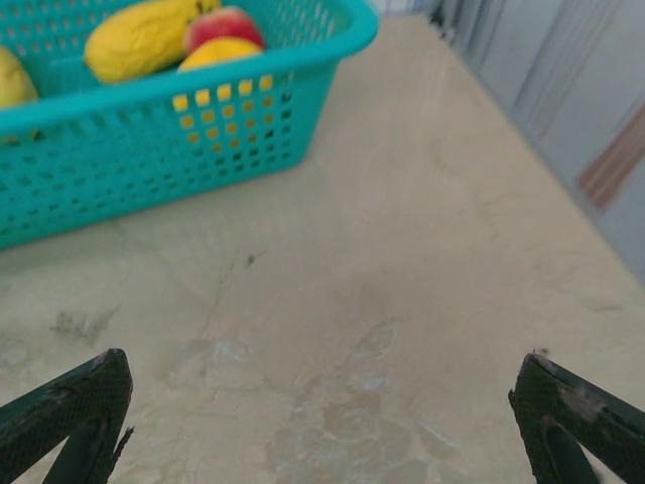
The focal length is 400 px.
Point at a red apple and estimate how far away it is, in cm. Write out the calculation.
Position in the image: (227, 20)
Edges: (185, 32), (256, 26)
Span in pixels = √((256 - 185)² + (32 - 26)²) = 71 px
Real span ≈ 5.4 cm
Distance from the camera = focal length × real span / span in pixels = 400 × 5.4 / 71 = 30.4 cm
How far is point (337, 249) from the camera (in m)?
0.24
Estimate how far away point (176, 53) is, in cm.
32.5
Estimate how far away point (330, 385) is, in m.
0.20
